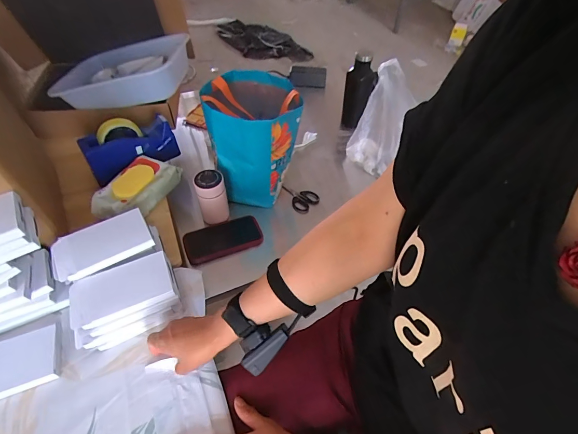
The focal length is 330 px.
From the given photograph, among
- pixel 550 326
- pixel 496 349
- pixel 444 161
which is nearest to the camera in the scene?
pixel 550 326

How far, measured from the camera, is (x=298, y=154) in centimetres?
96.8

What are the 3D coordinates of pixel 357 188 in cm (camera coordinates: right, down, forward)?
(18.4, -7.8, 88.3)

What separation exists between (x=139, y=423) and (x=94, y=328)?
158mm

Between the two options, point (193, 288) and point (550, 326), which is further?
point (193, 288)

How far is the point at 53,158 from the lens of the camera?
916 mm

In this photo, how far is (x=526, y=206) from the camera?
0.189 meters

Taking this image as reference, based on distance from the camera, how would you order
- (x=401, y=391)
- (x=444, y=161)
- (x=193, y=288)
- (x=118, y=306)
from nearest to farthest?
1. (x=444, y=161)
2. (x=401, y=391)
3. (x=118, y=306)
4. (x=193, y=288)

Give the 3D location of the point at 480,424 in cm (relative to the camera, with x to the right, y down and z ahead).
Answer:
(12.4, 13.5, 21.2)

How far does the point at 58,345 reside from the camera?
21.25 inches

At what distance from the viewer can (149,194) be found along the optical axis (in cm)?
71.9

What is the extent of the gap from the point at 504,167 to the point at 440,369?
6.52 inches

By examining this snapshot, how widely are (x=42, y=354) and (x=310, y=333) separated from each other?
434 millimetres

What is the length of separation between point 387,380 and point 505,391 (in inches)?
7.69

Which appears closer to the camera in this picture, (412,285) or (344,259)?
(412,285)

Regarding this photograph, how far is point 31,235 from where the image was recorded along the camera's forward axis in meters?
0.508

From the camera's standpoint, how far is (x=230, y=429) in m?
0.468

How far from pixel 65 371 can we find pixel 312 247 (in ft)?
1.495

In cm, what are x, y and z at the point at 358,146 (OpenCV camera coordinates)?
(19.8, -20.0, 92.9)

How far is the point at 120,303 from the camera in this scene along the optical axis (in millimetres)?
520

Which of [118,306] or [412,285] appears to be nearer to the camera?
[412,285]

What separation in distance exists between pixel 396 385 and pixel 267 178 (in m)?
0.507

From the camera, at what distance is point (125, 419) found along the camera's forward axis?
479mm
